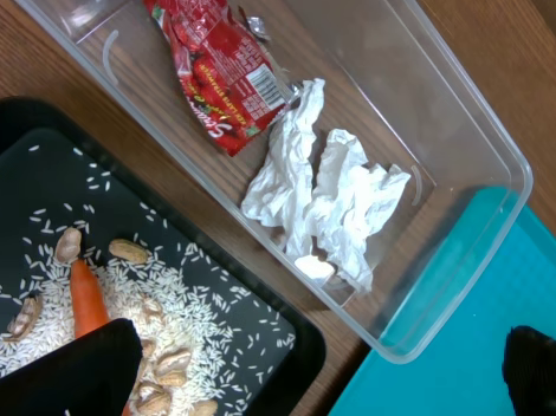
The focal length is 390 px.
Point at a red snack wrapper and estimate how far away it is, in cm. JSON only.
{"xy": [228, 80], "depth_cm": 28.1}
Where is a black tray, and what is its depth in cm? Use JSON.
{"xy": [18, 124], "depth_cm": 24.8}
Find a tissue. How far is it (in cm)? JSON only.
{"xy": [278, 196], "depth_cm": 29.7}
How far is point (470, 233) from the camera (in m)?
0.394
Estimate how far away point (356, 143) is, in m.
0.318
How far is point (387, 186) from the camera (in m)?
0.333
